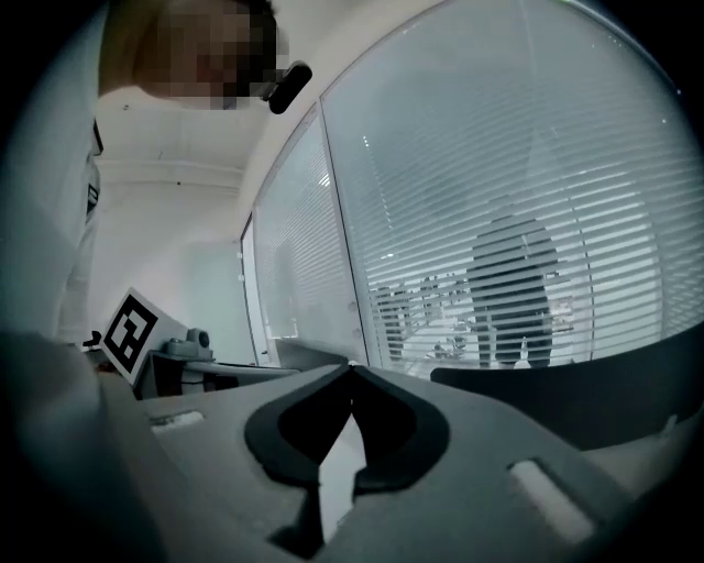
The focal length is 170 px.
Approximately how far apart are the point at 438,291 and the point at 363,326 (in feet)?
0.834

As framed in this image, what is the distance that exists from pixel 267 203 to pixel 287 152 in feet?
1.326

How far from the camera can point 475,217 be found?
27.7 centimetres

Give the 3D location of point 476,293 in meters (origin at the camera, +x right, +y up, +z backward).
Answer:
(0.243, -0.020, -0.288)

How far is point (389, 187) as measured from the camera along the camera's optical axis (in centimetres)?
41.2

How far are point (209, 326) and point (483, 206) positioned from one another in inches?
102.54

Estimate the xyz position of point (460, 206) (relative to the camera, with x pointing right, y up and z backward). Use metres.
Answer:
(0.220, 0.161, -0.296)

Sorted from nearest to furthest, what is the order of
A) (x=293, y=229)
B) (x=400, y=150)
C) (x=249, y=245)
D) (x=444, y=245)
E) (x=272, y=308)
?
(x=444, y=245)
(x=400, y=150)
(x=293, y=229)
(x=272, y=308)
(x=249, y=245)

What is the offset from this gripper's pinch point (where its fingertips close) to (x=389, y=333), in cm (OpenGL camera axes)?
(10.5, -8.8, -33.9)

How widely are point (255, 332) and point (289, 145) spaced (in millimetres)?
1962

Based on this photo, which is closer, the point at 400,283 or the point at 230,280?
the point at 400,283

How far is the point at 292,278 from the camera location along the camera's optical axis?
2.739ft

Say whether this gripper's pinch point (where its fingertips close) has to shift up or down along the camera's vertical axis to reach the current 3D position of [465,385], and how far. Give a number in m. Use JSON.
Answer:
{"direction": "down", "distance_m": 0.155}

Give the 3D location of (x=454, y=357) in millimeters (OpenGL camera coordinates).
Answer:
(223, -167, -320)

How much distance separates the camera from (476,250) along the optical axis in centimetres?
28.3

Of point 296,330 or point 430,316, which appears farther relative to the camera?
point 296,330

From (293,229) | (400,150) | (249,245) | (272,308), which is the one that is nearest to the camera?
(400,150)

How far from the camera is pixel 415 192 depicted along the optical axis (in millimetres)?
363

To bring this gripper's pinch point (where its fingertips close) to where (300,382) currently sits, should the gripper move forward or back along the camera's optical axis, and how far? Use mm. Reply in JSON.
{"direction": "back", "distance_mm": 29}

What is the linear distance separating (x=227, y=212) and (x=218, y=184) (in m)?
0.525

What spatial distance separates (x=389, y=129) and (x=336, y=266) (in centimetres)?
47.8

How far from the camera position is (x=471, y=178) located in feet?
0.885

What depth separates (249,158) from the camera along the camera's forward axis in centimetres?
169.4

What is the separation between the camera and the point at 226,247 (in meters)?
1.917

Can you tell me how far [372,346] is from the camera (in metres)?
0.493

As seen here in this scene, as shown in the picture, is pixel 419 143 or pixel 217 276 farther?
pixel 217 276

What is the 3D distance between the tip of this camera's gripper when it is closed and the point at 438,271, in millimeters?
316
